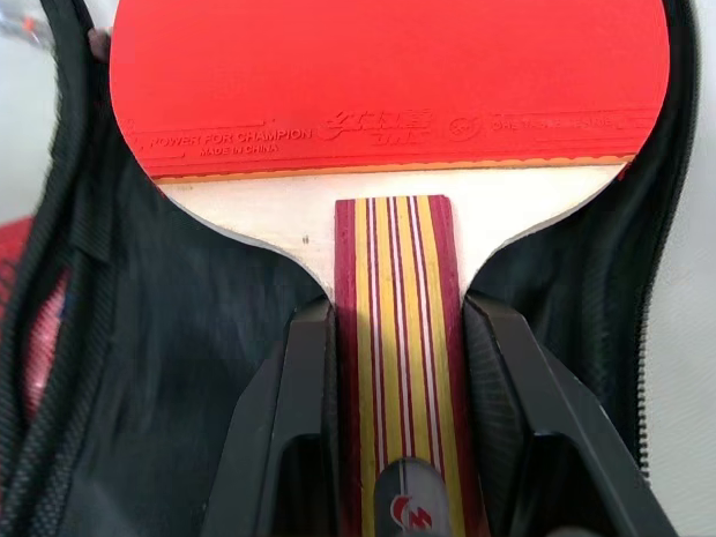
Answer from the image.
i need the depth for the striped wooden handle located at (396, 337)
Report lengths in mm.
83mm
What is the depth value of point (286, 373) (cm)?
6.7cm
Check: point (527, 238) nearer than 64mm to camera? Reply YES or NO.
NO
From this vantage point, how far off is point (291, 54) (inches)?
4.5in
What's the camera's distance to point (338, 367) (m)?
0.082m
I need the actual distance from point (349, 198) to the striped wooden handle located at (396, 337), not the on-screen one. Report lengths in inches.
1.5in
